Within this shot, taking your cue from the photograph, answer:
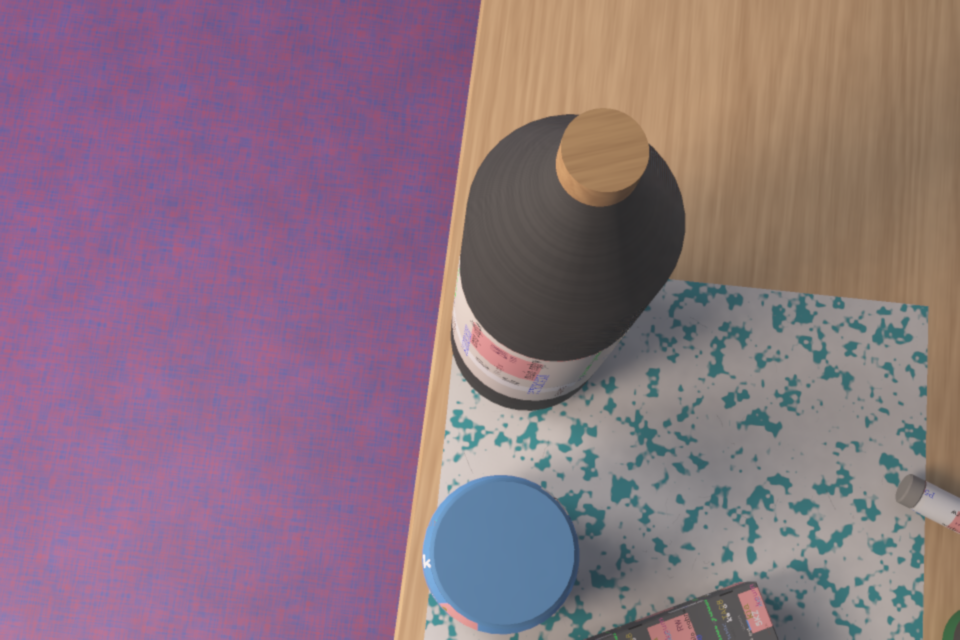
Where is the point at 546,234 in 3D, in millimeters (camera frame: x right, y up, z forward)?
(24, 31, 460)

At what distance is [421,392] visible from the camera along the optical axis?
134.4cm

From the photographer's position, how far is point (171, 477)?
1312 millimetres

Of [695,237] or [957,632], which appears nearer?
[957,632]

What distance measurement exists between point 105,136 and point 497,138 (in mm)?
768

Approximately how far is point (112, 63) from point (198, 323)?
1.036ft

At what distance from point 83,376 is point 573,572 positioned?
86.7 cm

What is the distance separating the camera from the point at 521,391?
655 mm

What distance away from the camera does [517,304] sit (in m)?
0.491

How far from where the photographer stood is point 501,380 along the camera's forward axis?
64.4 centimetres

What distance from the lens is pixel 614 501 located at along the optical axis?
27.95 inches

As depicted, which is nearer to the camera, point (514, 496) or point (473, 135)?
point (514, 496)

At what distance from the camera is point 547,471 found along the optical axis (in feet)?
2.335

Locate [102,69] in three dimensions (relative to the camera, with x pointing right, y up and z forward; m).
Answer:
(-0.421, 0.280, 1.404)

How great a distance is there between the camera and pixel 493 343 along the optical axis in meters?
0.577

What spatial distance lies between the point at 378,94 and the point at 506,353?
0.886 m

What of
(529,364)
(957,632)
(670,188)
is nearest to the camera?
(670,188)
